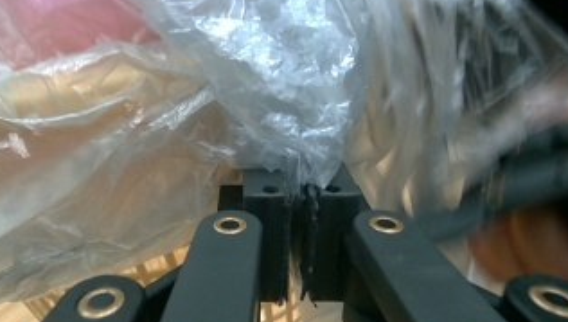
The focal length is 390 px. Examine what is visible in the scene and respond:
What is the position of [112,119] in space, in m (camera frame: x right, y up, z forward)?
(-0.047, 0.011, 0.104)

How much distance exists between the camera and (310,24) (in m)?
0.11

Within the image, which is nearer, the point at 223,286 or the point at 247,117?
the point at 223,286

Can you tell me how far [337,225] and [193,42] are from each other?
0.190 ft

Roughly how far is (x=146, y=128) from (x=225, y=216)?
0.04 meters

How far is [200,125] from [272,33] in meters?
0.03

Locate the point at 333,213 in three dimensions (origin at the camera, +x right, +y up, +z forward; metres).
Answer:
(0.011, -0.012, 0.089)

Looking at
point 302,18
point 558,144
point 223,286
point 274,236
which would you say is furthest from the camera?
point 558,144

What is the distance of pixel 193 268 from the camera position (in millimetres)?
64

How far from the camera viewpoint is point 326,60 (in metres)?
0.11

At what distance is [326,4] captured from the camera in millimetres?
115

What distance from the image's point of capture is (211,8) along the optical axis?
103 mm

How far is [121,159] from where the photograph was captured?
0.344 ft

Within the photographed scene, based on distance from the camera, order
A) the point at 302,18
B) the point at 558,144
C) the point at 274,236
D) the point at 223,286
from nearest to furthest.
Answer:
the point at 223,286
the point at 274,236
the point at 302,18
the point at 558,144

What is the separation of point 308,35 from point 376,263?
2.63 inches

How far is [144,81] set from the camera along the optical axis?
106 mm

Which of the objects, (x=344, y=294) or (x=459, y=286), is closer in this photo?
(x=459, y=286)

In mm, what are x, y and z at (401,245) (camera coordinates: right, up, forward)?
(22, -16, 74)

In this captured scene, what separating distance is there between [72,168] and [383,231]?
0.08 metres

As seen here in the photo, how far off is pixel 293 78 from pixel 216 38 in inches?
0.88

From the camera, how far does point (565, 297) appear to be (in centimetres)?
6.5

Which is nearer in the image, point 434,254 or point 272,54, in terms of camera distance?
point 434,254

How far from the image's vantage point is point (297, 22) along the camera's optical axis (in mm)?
109
